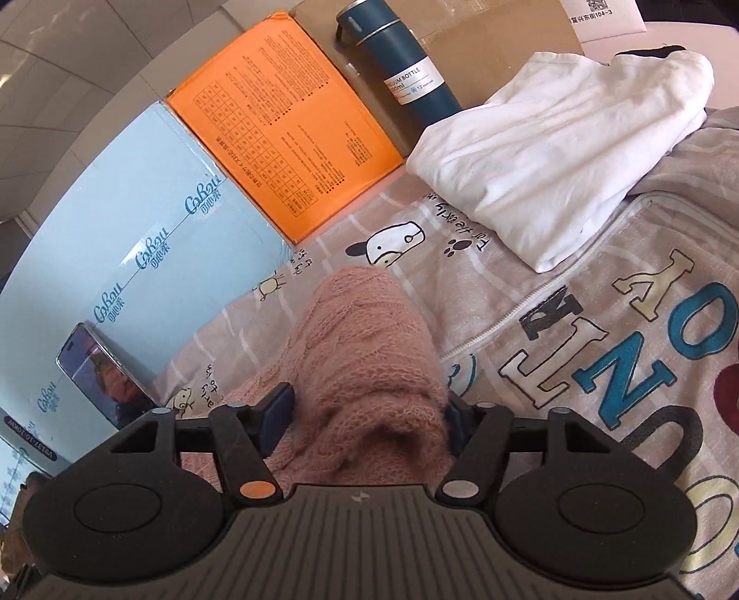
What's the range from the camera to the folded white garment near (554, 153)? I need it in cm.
18.3 centimeters
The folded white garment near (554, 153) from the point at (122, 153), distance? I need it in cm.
42.7 centimeters
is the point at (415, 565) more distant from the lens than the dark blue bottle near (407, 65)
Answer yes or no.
no
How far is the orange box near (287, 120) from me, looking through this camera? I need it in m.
0.400 meters
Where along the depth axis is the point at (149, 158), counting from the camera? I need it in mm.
322 millimeters
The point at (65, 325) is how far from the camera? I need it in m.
0.313 meters
